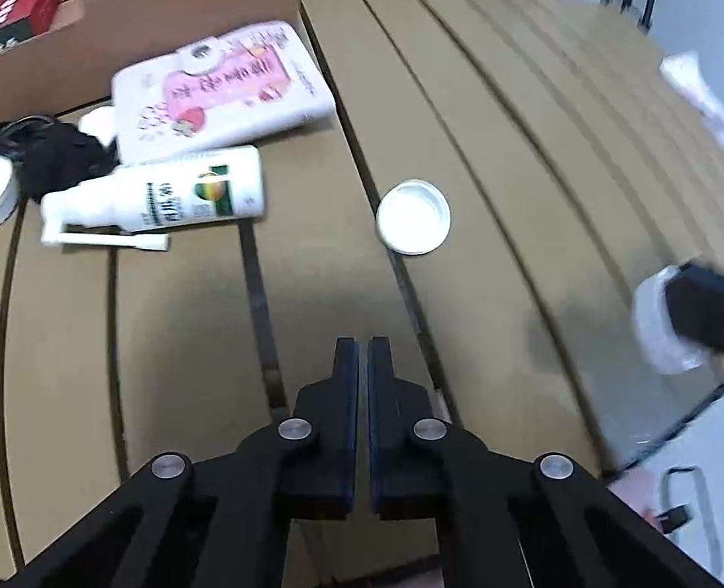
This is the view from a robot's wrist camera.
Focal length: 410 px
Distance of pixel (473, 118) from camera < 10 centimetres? No.
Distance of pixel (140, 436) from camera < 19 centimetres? Yes.
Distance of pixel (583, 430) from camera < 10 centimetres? No.
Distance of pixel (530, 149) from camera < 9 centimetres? No.
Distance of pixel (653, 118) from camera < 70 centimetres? Yes.
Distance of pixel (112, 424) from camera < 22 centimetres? Yes.
